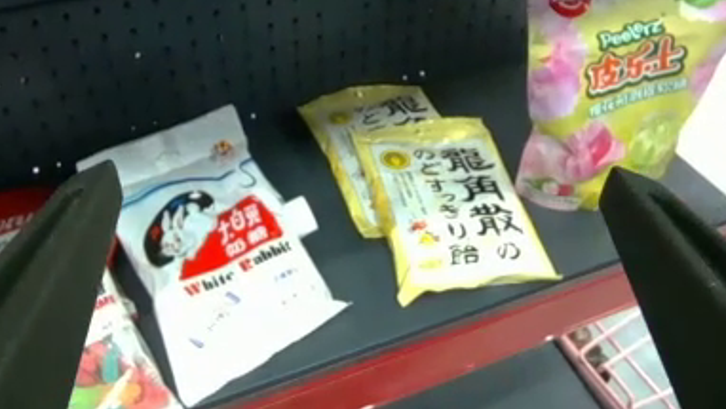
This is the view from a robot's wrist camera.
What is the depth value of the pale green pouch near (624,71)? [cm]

Close to 50.3 centimeters.

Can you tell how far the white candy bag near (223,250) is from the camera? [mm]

466 millimeters or so.

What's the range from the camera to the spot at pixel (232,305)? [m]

0.446 meters from the camera.

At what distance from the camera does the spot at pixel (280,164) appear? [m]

0.588 meters, roughly.

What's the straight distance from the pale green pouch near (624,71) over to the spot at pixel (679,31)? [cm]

About 4.7 centimeters, straight-line.

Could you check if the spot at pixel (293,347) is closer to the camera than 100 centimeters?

yes

